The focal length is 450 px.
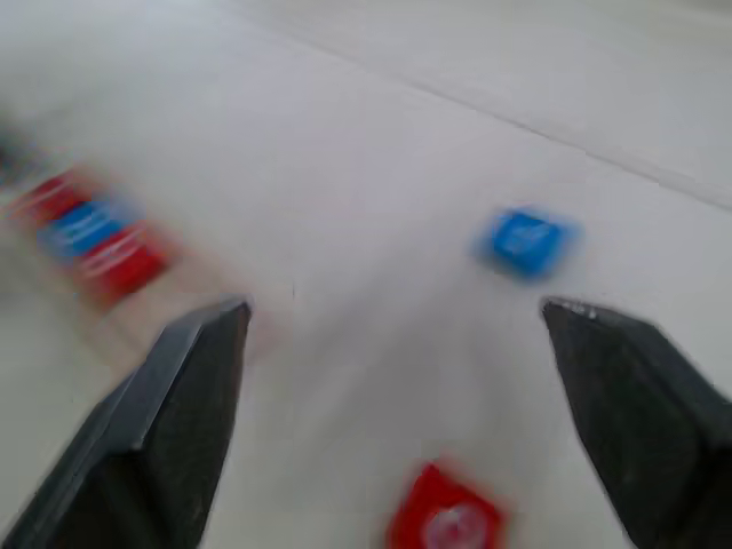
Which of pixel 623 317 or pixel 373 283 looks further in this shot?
pixel 373 283

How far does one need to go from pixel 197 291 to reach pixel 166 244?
36 millimetres

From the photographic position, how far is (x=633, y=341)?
0.231 feet

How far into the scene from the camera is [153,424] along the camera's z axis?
58mm

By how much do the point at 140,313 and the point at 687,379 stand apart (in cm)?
19.2

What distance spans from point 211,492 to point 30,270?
0.196 meters

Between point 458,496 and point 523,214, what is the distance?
4.89 inches

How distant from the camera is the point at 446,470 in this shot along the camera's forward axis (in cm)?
13.7

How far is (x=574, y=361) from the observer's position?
8.6cm

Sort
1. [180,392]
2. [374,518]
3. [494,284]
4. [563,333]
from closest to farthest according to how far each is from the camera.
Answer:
[180,392] < [563,333] < [374,518] < [494,284]

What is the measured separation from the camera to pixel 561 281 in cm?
18.2

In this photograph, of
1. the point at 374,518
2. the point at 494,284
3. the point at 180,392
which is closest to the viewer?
the point at 180,392

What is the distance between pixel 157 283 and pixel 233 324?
0.431 ft

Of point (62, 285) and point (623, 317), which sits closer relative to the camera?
point (623, 317)

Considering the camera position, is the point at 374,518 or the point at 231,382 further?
the point at 374,518

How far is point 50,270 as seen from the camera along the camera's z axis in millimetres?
211

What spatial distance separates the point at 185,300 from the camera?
0.641ft

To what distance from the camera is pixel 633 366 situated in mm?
69

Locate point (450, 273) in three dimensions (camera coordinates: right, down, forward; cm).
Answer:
(3.9, 0.0, 19.4)

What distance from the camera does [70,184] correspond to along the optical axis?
238mm

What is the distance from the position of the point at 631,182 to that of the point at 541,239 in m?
0.064

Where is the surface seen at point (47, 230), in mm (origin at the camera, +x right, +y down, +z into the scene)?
(-155, -22, 221)

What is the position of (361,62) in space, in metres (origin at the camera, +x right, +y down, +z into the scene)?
(0.001, -0.143, 0.301)
